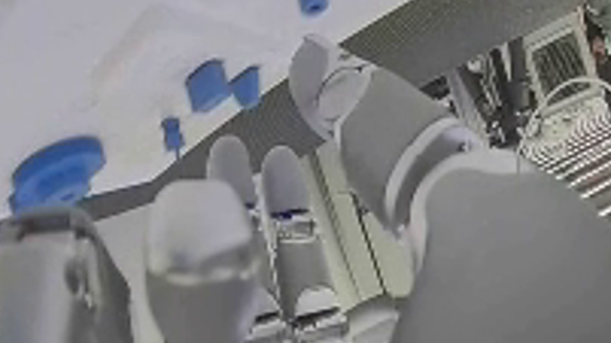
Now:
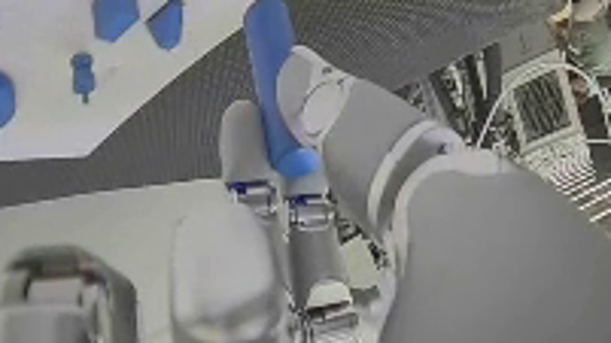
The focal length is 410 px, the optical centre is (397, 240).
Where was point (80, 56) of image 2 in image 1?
[169, 120]
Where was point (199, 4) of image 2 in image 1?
[272, 66]
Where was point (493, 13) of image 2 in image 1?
[521, 14]
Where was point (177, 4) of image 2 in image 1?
[255, 69]
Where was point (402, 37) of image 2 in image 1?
[438, 48]
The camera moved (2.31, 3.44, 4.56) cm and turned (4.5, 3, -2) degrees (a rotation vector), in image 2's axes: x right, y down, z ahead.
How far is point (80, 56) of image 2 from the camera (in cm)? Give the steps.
In image 1: (169, 120)
Lens distortion: too large to triangulate
Depth by eye ≈ 18.1 cm
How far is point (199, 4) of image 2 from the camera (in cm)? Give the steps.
In image 1: (272, 66)
Lens distortion: too large to triangulate
Depth by eye ≈ 20.8 cm
